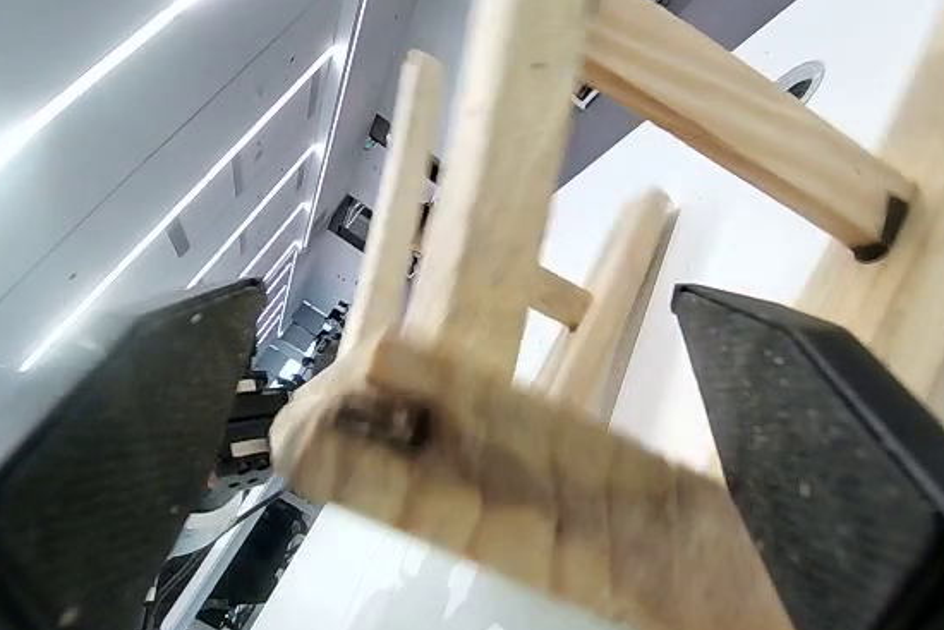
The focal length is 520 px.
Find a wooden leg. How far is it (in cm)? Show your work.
Position in the image: (649, 59)
Opposite edges: (715, 161), (768, 79)
Span in pixels = √((768 − 715)² + (161 − 79)²) = 98 px
Actual span ≈ 2.8 cm
Distance from the camera = focal length × actual span ÷ span in pixels = 520 × 2.8 ÷ 98 = 14.9 cm
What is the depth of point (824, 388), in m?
0.061
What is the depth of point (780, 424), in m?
0.069
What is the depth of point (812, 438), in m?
0.063
